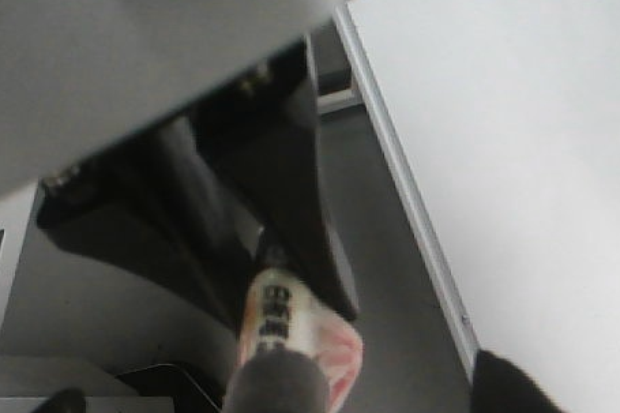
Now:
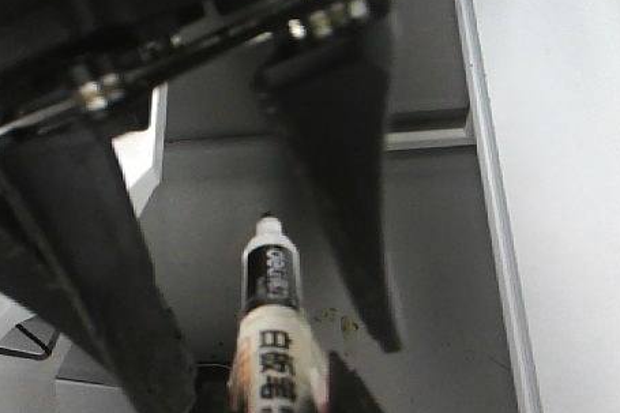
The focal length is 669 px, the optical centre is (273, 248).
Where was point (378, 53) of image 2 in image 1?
moved
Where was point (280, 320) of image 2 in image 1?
moved
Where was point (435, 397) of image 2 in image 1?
[377, 348]
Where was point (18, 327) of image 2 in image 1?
out of view
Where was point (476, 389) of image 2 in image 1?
[413, 332]
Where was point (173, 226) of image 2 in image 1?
hidden
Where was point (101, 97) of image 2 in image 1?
moved
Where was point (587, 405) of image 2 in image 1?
[499, 279]
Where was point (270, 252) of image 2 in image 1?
moved
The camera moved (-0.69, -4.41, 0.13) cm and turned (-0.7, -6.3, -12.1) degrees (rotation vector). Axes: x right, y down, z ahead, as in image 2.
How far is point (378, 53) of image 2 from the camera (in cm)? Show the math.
Match in image 1: it moved, so can't triangulate
Estimated depth ≈ 13.8 cm
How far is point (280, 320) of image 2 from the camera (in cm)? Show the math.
Match in image 1: it moved, so can't triangulate
Estimated depth ≈ 13.0 cm
